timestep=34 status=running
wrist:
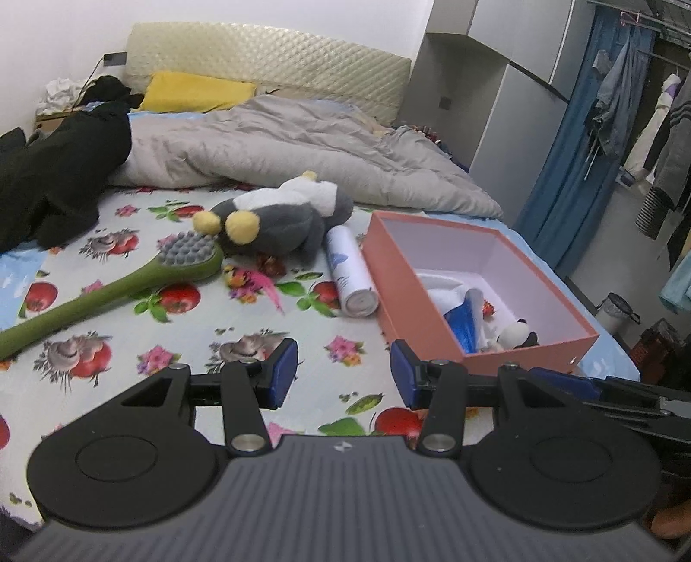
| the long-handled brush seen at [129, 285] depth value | 40.0 cm |
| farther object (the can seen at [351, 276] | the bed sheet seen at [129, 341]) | the can |
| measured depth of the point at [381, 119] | 201.0 cm |
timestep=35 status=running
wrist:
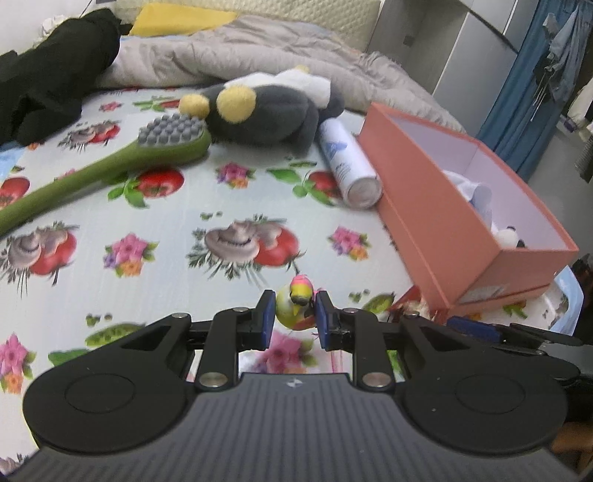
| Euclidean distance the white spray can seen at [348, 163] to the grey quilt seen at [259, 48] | 47.5 cm |
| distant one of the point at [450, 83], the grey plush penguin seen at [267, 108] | the point at [450, 83] |
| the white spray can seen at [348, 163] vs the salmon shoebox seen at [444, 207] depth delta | 11.4 cm |
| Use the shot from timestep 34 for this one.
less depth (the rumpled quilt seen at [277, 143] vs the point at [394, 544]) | the point at [394, 544] |
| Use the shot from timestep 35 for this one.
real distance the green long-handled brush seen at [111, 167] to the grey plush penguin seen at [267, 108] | 22.3 cm |
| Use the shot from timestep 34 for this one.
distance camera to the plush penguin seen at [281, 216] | 48.8 cm |
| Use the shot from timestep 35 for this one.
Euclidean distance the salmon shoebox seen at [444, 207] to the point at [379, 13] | 208.6 cm |
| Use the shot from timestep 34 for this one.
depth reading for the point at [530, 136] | 191.4 cm |
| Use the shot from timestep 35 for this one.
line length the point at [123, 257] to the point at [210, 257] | 9.2 cm |
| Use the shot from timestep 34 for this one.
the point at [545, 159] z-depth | 208.3 cm |
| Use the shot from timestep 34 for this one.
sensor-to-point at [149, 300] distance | 41.8 cm |
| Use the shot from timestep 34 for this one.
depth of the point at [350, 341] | 46.1 cm |
